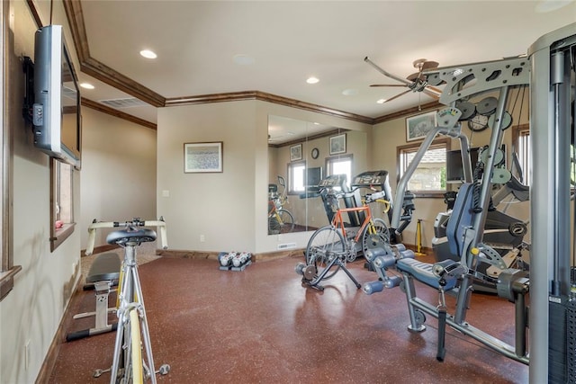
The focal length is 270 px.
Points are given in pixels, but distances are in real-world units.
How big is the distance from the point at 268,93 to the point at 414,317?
3733 mm

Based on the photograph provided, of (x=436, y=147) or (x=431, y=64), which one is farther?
(x=436, y=147)

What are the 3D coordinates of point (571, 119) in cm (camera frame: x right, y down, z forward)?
(128, -33, 120)

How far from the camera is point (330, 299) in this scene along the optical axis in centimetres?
291

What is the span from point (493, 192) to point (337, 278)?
6.98ft

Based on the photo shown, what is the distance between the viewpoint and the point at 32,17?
1.42 metres

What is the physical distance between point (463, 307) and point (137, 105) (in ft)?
18.0

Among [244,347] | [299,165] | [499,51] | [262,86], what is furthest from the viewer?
[299,165]

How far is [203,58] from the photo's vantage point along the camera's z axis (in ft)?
10.8

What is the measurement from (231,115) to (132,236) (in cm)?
360

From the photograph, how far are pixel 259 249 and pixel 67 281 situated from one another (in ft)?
8.36

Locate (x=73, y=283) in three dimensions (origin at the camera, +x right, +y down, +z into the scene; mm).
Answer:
(-2223, 951, 2766)

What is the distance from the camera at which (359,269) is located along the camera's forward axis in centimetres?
404

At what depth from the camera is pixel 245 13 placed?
2432 millimetres

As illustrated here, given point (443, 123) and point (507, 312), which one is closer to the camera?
point (443, 123)

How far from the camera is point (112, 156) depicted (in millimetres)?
5227

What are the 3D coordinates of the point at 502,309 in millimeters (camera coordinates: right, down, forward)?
(2122, 1166, 2641)

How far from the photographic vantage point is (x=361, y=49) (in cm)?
303

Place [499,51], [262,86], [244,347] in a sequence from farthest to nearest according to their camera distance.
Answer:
[262,86] > [499,51] > [244,347]

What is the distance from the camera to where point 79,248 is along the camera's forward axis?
324 centimetres

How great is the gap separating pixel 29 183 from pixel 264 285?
97.8 inches

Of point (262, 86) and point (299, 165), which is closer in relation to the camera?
point (262, 86)

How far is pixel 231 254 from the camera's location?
4.11 metres
